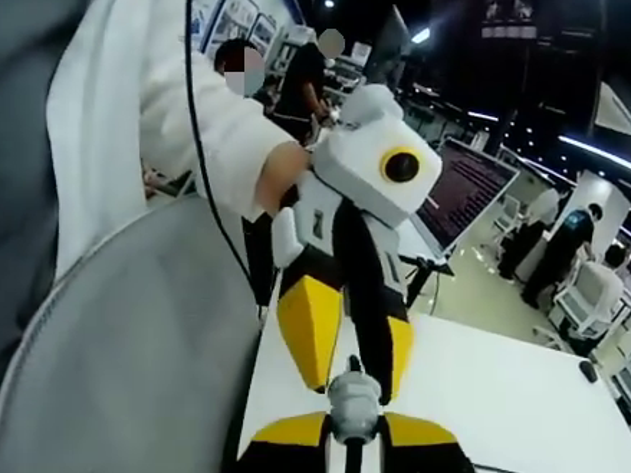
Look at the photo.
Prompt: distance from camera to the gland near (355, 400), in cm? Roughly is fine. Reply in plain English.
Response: Approximately 12 cm.

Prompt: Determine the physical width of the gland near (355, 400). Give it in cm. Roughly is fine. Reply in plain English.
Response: Something like 2 cm.

